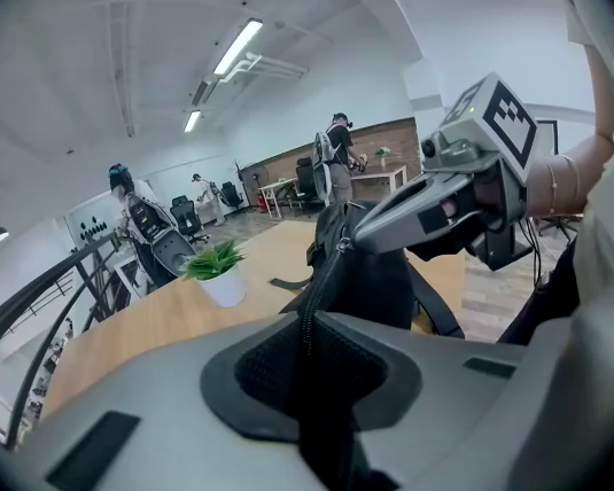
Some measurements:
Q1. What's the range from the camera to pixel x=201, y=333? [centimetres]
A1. about 33.1 cm

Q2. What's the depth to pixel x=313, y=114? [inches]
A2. about 104.9 in

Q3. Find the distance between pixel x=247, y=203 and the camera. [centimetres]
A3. about 531.5 cm

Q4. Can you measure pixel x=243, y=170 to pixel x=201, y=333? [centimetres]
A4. about 524.2 cm

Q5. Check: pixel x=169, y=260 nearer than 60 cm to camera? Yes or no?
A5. no

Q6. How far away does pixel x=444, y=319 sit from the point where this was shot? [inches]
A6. about 8.7 in

